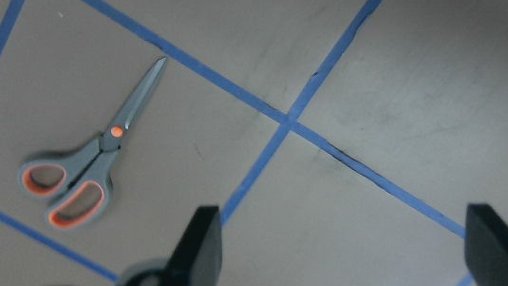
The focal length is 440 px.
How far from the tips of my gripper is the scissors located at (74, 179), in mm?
~318 mm.

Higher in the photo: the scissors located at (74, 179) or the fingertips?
The scissors located at (74, 179).

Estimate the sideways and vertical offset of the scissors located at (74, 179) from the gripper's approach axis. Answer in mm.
Left 219 mm, down 42 mm.

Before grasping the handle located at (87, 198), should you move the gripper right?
No.

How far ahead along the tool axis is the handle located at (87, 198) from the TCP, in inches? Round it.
~9 in.

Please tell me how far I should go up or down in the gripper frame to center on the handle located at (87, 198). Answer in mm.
Down 63 mm.

